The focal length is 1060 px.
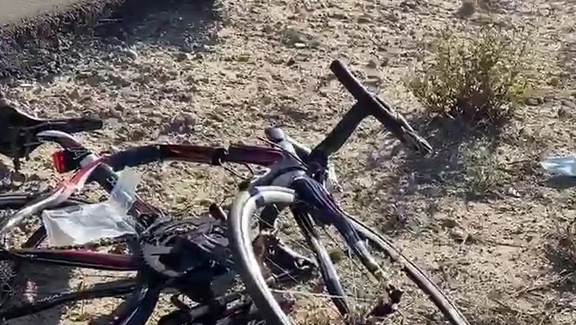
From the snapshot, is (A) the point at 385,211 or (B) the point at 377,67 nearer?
(A) the point at 385,211

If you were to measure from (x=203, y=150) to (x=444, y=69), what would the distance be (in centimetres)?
224

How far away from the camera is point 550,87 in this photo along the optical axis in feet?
20.6

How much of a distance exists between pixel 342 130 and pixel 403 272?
0.55 m

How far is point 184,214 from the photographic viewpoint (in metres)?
4.42

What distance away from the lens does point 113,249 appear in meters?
3.90

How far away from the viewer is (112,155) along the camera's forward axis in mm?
3886

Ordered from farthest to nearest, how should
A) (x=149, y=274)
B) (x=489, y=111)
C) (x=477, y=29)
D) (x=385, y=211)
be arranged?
(x=477, y=29) > (x=489, y=111) > (x=385, y=211) > (x=149, y=274)

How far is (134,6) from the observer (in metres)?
6.46

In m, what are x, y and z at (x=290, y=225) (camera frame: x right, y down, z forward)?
(0.01, 0.23, 3.92)

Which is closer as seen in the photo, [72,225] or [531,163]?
[72,225]

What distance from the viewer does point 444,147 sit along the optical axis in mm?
5455

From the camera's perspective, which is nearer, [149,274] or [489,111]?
[149,274]

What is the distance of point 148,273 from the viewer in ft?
10.7

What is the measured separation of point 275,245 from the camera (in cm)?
345

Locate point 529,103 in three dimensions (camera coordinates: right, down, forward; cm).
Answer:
(134, -33, 604)

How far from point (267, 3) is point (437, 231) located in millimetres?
2818

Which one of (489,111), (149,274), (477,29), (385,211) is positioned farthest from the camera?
(477,29)

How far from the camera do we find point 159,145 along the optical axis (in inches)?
152

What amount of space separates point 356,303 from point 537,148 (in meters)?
2.47

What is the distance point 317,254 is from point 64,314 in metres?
0.91

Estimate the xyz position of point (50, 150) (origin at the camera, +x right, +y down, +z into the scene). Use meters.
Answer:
(-1.06, -0.05, 4.71)

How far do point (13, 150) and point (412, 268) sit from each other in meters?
1.57
